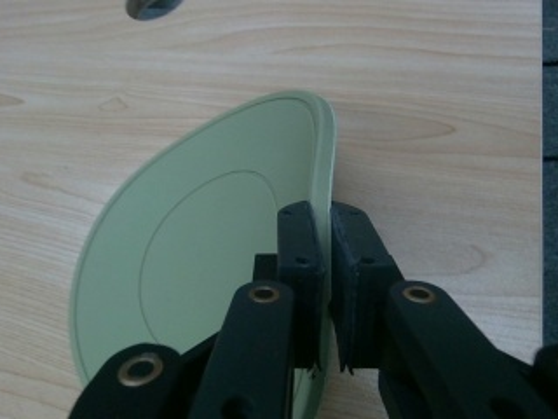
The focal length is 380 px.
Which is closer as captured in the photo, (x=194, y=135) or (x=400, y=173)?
(x=400, y=173)

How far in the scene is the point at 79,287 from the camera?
0.627ft

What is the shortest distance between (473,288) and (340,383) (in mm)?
67

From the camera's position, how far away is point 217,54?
0.241 m

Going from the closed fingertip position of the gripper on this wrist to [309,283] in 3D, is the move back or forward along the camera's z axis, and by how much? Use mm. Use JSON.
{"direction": "back", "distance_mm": 34}

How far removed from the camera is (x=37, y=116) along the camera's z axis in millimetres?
252

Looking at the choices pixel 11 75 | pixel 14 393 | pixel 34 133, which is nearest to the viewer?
pixel 14 393

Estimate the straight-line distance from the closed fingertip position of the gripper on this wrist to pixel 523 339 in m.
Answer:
0.100

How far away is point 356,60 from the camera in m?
0.216

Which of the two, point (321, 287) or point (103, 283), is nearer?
point (321, 287)

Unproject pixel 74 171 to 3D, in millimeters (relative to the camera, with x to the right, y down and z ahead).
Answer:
(-121, -22, 225)

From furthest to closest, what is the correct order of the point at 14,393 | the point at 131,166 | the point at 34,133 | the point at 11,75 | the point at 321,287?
the point at 11,75, the point at 34,133, the point at 131,166, the point at 14,393, the point at 321,287

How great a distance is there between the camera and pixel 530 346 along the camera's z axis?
0.142 m

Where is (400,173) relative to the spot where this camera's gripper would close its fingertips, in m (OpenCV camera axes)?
(0.048, -0.024, 0.070)

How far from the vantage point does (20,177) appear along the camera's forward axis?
23.2 centimetres

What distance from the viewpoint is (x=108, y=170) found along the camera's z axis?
220 mm

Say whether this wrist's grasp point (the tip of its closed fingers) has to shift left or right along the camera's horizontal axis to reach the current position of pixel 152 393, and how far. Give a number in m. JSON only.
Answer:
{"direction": "left", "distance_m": 0.028}

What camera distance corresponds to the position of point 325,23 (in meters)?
0.233

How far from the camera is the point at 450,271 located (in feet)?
0.522

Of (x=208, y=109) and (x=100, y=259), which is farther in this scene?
(x=208, y=109)

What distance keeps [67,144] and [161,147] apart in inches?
2.60

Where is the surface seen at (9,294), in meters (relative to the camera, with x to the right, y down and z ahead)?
(-0.141, 0.044, 0.200)

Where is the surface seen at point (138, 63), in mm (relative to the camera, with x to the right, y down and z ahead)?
(-93, -97, 252)

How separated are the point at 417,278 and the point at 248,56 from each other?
16.4 cm

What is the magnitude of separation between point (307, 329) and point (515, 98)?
0.173m

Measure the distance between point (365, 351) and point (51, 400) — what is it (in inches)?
6.39

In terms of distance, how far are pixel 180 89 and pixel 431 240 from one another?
169mm
